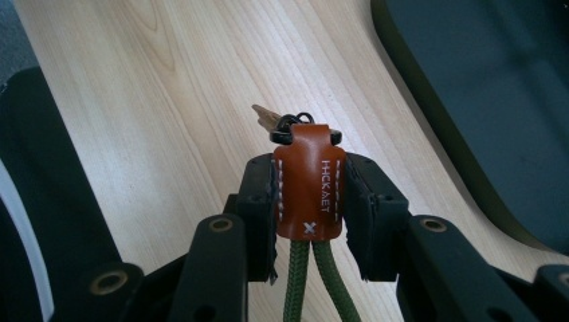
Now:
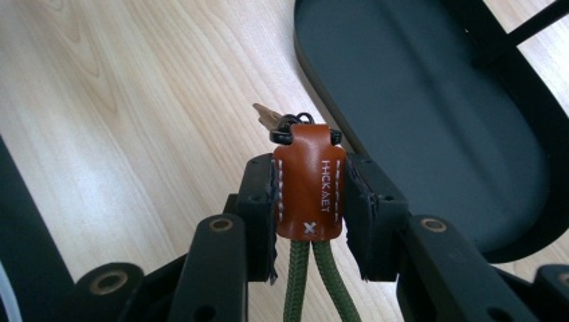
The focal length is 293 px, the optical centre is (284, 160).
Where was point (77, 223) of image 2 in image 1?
[124, 187]
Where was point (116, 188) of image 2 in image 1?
[169, 152]
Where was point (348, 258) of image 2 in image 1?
hidden
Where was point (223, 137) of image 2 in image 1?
[289, 104]
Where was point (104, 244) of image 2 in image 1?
[152, 212]
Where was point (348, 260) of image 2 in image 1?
hidden
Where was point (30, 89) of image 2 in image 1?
[83, 40]
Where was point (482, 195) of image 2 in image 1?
out of view
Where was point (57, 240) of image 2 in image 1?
[101, 204]
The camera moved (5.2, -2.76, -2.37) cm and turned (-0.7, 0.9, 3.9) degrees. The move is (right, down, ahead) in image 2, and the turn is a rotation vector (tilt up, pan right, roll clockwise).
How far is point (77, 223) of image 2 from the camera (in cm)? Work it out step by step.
Same point in image 1: (124, 187)
Lens distortion: small
Without the rotation = (124, 187) rotated by (0.7, -0.9, -3.9) degrees = (120, 195)
Disparity in x = 120 - 77 = 43 px
Pixels from centre = 120 - 284 = -164 px
Depth = (focal length · move right - pixels from centre · move ahead) / disparity = (293 · 5.2 - (-164) · (-2.37)) / 43 = (1523.6 - 388.68) / 43 = 1134.92 / 43 = 26.4 cm
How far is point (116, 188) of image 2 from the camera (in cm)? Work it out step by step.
Same point in image 1: (169, 152)
Lens distortion: small
Without the rotation = (169, 152) rotated by (0.7, -0.9, -3.9) degrees = (163, 156)
Disparity in x = 163 - 116 = 47 px
Pixels from centre = 163 - 284 = -121 px
Depth = (focal length · move right - pixels from centre · move ahead) / disparity = (293 · 5.2 - (-121) · (-2.37)) / 47 = (1523.6 - 286.77) / 47 = 1236.83 / 47 = 26.3 cm
